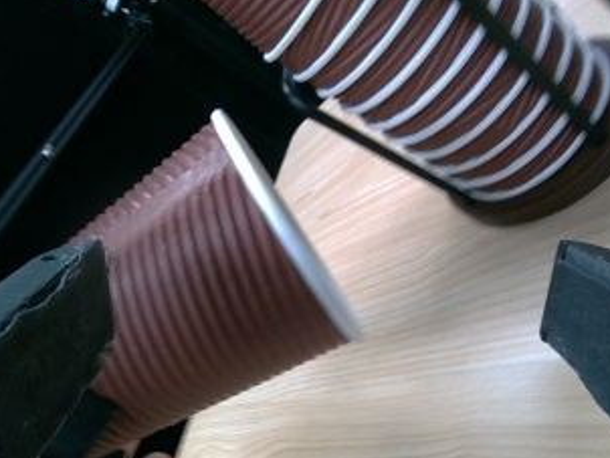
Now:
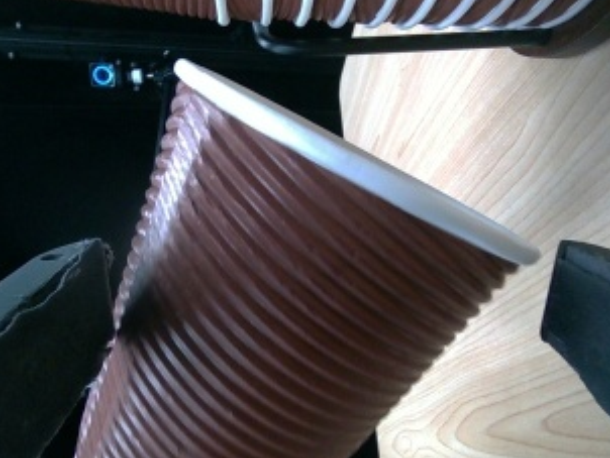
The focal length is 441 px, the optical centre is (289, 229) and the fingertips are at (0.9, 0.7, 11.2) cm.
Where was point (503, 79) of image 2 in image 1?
[430, 209]
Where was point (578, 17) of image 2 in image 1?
[497, 203]
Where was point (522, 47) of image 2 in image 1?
[455, 197]
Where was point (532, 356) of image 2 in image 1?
[354, 422]
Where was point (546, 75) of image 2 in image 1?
[458, 225]
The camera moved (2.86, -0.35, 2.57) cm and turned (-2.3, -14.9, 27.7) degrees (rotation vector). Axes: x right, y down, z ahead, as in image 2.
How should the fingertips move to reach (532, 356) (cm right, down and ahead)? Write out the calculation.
Match in image 1: (354, 422)
Lens distortion: small
With the camera's turn undone = (354, 422) rotated by (2.3, 14.9, -27.7) degrees = (561, 335)
Parallax in x = 561 - 532 = 29 px
Pixels from centre = 561 - 289 = 272 px
Depth = (focal length × move right - pixels from centre × move ahead) / parallax = (441 × 2.86 - 272 × 2.57) / 29 = (1261.26 - 699.04) / 29 = 562.22 / 29 = 19.4 cm
Right of the camera = (x - centre x) × depth / focal length = (532 - 289) × 19.4 / 441 = 10.7 cm
Down from the camera = (y - centre y) × depth / focal length = (356 - 229) × 19.4 / 441 = 5.6 cm
From the fingertips = (right, down, depth) - fingertips = (10.7, 5.6, 19.4) - (0.9, 0.7, 11.2) = (9.8, 4.9, 8.2) cm
Between the fingers? no
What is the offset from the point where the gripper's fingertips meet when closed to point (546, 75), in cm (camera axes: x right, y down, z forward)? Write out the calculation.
Match in image 1: (458, 225)
Lens distortion: small
With the camera's turn undone = (458, 225) rotated by (2.3, 14.9, -27.7) degrees = (574, 86)
Parallax in x = 574 - 546 = 28 px
Pixels from centre = 574 - 289 = 285 px
Depth = (focal length × move right - pixels from centre × move ahead) / parallax = (441 × 2.86 - 285 × 2.57) / 28 = (1261.26 - 732.45) / 28 = 528.81 / 28 = 18.9 cm
Right of the camera = (x - centre x) × depth / focal length = (546 - 289) × 18.9 / 441 = 11.0 cm
Down from the camera = (y - centre y) × depth / focal length = (75 - 229) × 18.9 / 441 = -6.6 cm
From the fingertips = (right, down, depth) - fingertips = (11.0, -6.6, 18.9) - (0.9, 0.7, 11.2) = (10.1, -7.3, 7.7) cm
Between the fingers? no
